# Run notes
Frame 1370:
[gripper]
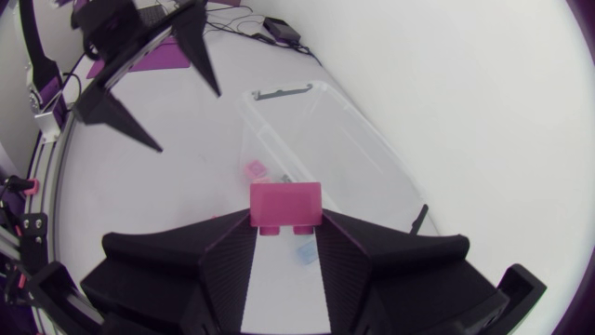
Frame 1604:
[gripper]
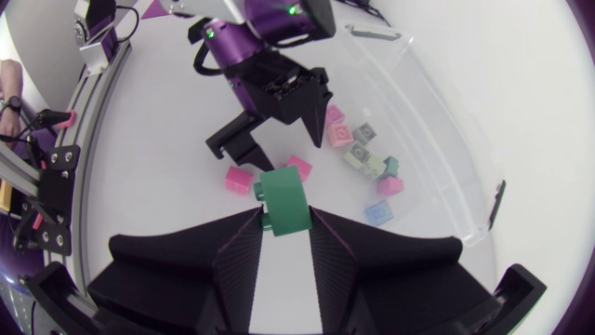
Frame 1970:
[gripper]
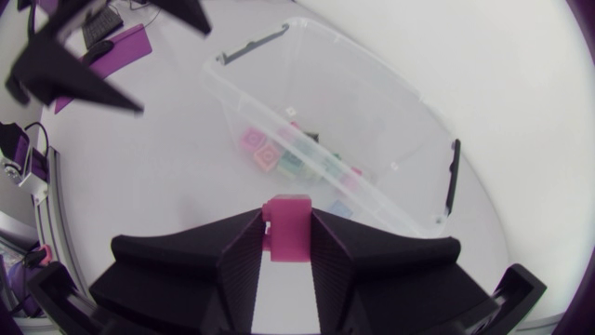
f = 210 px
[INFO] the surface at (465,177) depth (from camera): 42.0 cm
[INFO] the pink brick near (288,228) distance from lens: 9.5 cm
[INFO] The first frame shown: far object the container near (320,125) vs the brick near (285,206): The container
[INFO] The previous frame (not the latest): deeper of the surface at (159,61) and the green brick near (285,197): The surface at (159,61)
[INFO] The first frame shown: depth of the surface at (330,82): 80.2 cm
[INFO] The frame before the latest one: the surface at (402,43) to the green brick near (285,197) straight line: 33.5 cm
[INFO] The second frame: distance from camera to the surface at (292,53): 43.2 cm
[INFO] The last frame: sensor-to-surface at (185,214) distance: 27.9 cm
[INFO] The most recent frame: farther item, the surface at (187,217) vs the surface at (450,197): The surface at (187,217)
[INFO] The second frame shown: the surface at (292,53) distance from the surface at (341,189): 31.2 cm
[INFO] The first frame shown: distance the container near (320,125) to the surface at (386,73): 42.6 cm
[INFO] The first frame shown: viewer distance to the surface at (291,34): 89.2 cm
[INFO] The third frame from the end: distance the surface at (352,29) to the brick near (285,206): 84.5 cm
